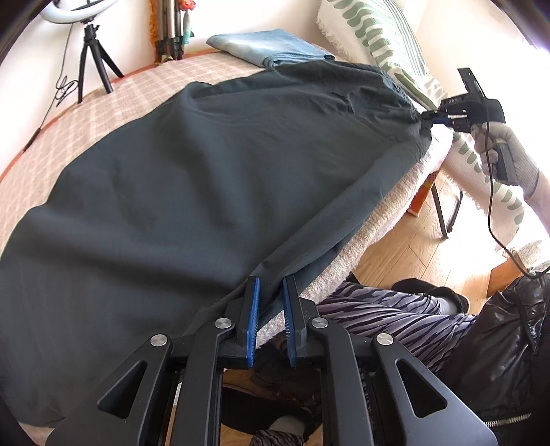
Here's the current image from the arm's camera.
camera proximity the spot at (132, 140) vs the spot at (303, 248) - the spot at (303, 248)
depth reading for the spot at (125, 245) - 129 millimetres
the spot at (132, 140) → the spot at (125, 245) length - 125 millimetres
